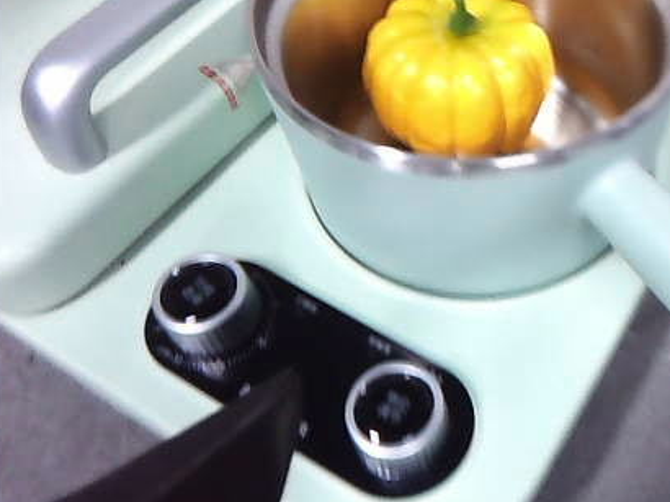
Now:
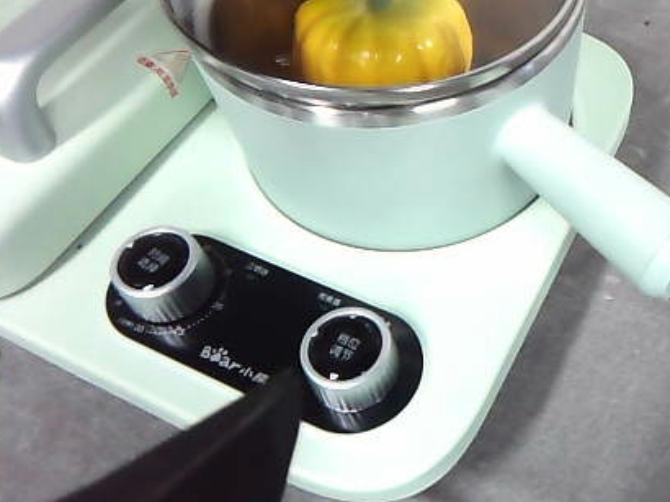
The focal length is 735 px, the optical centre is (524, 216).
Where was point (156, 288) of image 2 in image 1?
[198, 321]
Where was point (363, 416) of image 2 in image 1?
[406, 482]
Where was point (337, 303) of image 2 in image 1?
[387, 352]
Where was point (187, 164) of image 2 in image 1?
[242, 179]
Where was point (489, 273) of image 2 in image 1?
[552, 332]
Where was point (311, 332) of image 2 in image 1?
[358, 387]
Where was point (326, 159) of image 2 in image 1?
[391, 202]
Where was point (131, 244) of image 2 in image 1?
[176, 271]
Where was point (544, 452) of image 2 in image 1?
out of view
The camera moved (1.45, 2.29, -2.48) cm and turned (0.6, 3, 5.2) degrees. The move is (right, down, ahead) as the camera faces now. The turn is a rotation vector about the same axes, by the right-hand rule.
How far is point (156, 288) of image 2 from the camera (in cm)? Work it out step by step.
Match in image 1: (198, 321)
Lens distortion: small
Corrected for the turn = (198, 321) rotated by (-0.6, -3, -5.2) degrees = (162, 363)
Parallax in y = 363 - 288 = 75 px
Pixels from centre = 363 - 216 = 147 px
Depth = (focal length * move down - pixels from centre * move ahead) / parallax = (735 * 2.29 - 147 * (-2.48)) / 75 = (1683.15 - (-364.56)) / 75 = 2047.71 / 75 = 27.3 cm
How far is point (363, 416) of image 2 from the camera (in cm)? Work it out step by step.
Match in image 1: (406, 482)
Lens distortion: small
Corrected for the turn = (406, 482) rotated by (-0.6, -3, -5.2) degrees = (391, 505)
Parallax in y = 505 - 416 = 89 px
Pixels from centre = 505 - 216 = 289 px
Depth = (focal length * move down - pixels from centre * move ahead) / parallax = (735 * 2.29 - 289 * (-2.48)) / 89 = (1683.15 - (-716.72)) / 89 = 2399.87 / 89 = 27.0 cm
